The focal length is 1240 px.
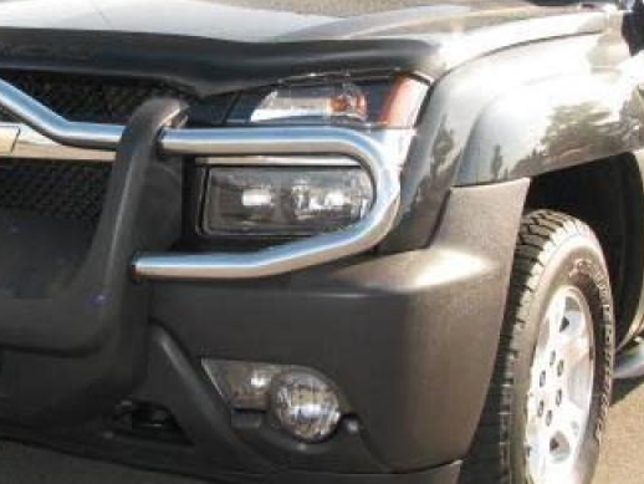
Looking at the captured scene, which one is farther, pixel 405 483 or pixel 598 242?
pixel 598 242

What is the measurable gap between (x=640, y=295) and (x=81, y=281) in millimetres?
1846

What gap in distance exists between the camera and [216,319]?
2528mm

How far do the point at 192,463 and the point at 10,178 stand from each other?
2.57 ft

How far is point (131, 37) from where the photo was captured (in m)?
2.75

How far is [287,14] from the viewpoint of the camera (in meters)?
2.98

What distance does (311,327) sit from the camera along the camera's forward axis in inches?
98.0

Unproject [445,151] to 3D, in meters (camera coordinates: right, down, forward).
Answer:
(0.26, -0.19, 2.62)

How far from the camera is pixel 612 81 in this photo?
339 cm

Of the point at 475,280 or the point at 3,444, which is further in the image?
the point at 3,444

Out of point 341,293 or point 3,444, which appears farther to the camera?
point 3,444

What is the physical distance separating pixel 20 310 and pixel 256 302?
49cm

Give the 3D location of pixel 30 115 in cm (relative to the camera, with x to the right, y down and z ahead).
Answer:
(-62, -27, 261)

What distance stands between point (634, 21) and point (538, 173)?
0.93 meters

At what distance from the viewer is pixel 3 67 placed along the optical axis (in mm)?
2813

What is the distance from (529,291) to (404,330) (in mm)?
531

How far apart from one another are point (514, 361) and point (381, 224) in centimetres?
64

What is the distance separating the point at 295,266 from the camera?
8.01ft

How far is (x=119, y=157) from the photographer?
2496 millimetres

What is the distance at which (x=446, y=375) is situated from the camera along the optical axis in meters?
2.62

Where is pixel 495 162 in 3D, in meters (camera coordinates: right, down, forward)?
(0.39, -0.18, 2.76)
